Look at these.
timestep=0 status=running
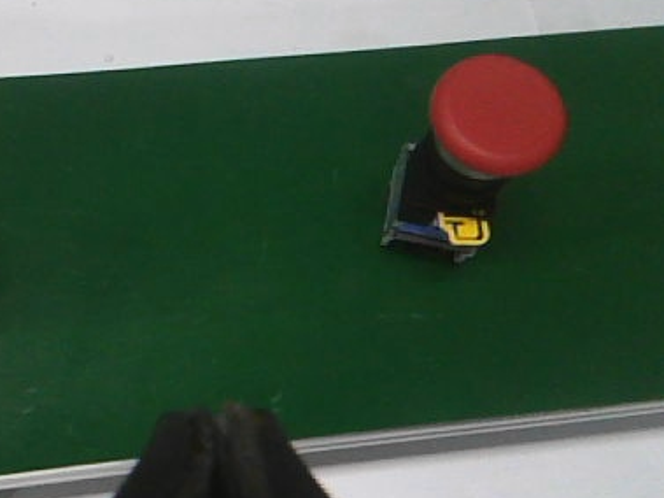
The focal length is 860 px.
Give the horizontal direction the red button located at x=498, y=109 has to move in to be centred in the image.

Left

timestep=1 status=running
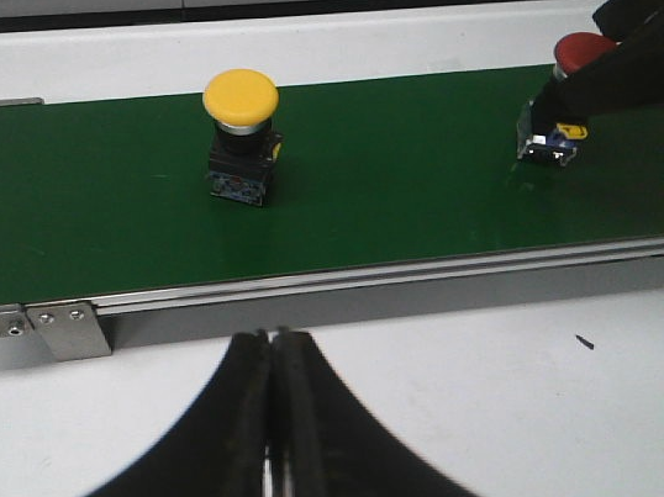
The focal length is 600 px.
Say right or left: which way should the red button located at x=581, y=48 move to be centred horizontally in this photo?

Left

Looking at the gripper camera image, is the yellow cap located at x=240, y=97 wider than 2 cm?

Yep

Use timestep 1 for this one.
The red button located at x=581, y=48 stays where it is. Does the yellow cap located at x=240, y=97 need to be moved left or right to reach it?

Right

